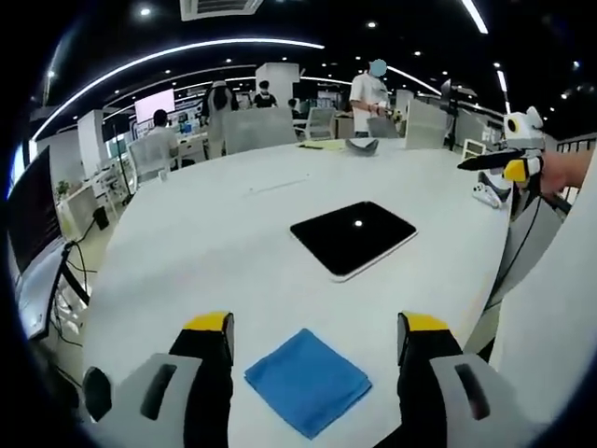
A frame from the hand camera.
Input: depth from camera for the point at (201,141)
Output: 2209 millimeters
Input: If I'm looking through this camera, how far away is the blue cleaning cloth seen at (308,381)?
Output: 154 millimeters
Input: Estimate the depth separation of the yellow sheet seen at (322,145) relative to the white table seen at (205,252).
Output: 748 millimeters
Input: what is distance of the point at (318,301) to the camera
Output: 255 millimeters
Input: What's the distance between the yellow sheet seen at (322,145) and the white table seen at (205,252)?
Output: 955 millimeters
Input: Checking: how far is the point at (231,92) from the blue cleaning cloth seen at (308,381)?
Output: 2578 millimeters
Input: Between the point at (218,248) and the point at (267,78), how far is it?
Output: 6115 millimeters
